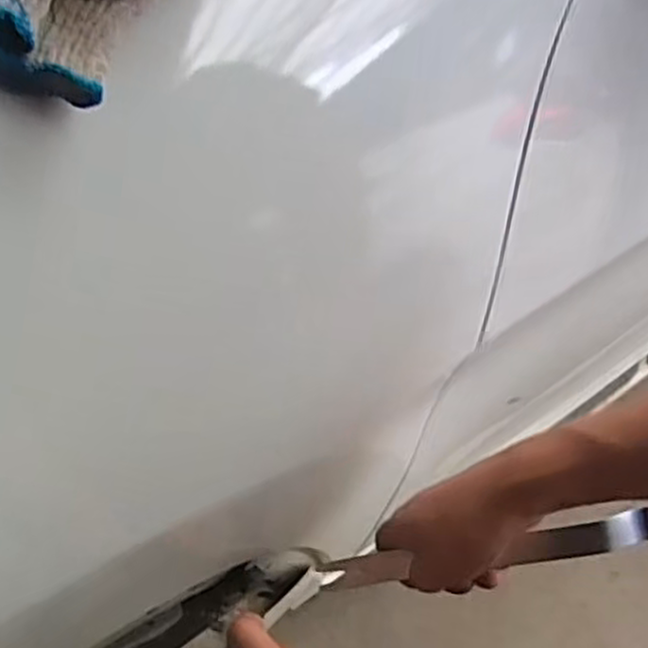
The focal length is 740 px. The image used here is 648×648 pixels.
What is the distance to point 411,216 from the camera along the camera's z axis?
69.0cm

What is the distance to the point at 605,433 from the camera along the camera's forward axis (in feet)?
1.359

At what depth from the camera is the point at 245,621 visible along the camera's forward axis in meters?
0.459

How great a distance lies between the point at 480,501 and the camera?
42.8 centimetres

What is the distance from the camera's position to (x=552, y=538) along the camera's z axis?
0.496 meters

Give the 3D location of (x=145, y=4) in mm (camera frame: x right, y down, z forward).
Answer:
(-73, -123, 303)

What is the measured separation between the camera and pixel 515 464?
42.2cm

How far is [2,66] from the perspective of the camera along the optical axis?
0.284 metres

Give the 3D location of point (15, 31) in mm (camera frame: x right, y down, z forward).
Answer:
(-116, -107, 276)

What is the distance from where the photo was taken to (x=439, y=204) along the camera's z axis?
69.0 centimetres

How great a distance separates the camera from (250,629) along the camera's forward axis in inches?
17.84
